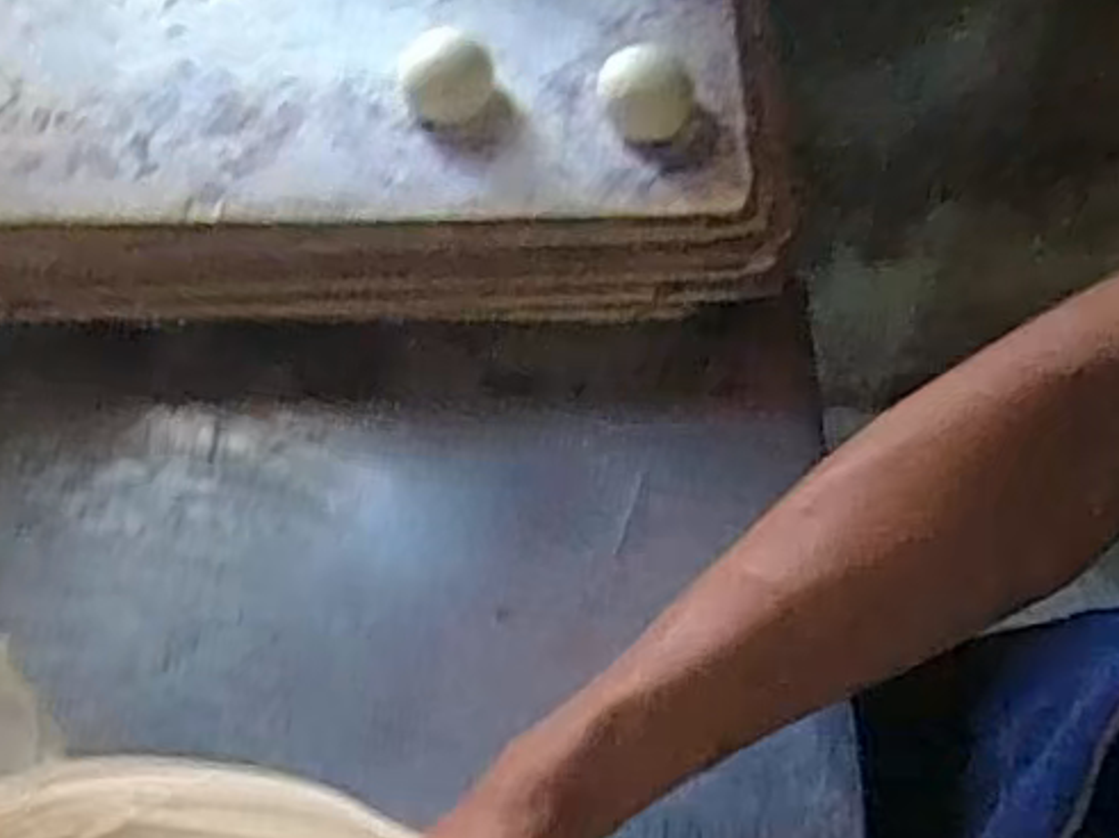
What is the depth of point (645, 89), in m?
0.549
